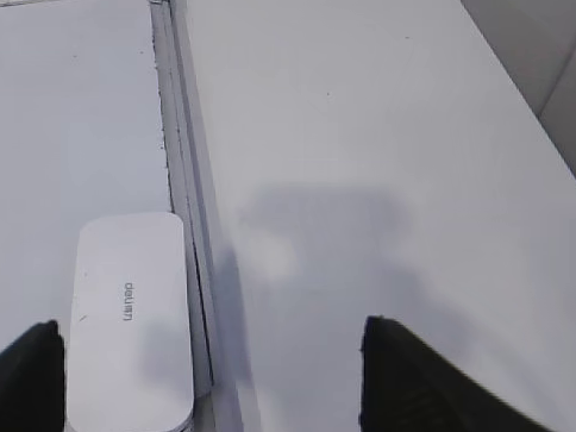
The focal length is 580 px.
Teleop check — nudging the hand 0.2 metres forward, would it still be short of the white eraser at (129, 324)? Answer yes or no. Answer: No.
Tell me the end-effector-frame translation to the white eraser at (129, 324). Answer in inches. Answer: Left: 1.5 inches, down: 3.6 inches and forward: 6.0 inches.
